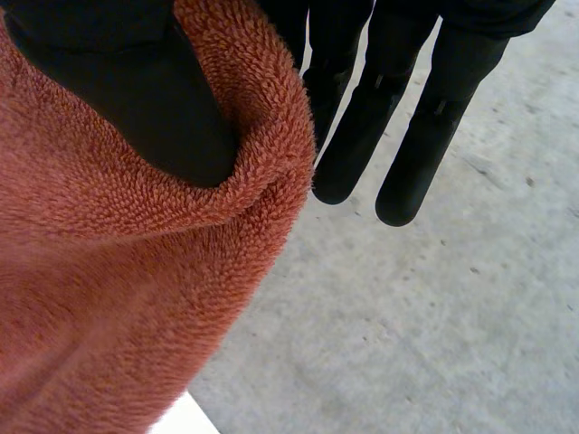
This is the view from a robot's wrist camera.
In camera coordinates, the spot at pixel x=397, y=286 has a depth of 529mm.
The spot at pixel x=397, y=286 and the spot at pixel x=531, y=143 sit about 291mm from each other.
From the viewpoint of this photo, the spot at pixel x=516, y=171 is 523mm away.
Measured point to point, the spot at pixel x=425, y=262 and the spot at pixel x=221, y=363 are 353mm apart.
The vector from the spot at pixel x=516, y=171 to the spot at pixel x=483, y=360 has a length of 276mm.
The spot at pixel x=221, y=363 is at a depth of 564mm.
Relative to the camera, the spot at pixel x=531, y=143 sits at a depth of 525mm.
